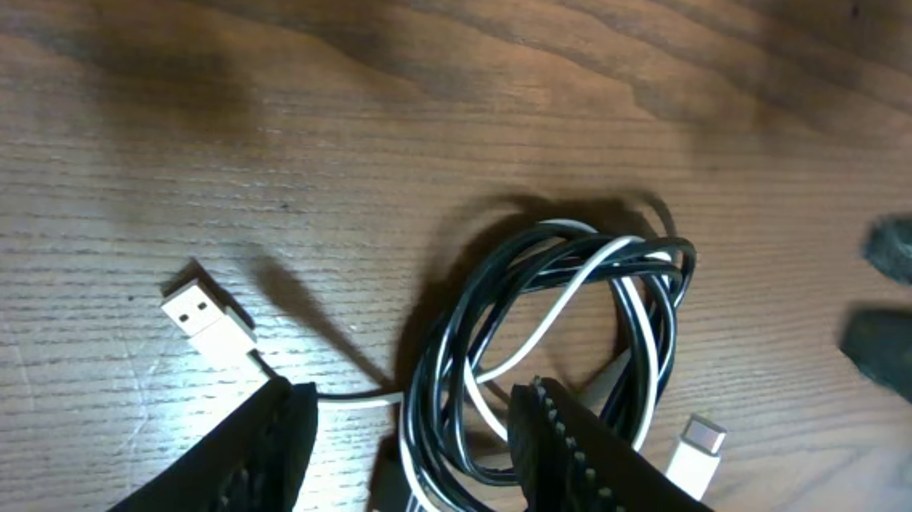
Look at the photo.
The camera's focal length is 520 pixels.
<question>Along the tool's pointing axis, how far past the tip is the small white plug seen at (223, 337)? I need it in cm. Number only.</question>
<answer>5.1</answer>
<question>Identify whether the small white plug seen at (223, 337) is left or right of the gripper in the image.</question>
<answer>left</answer>
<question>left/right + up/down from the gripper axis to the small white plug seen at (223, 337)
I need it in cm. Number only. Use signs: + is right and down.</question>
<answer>[-5.5, 2.5]</answer>
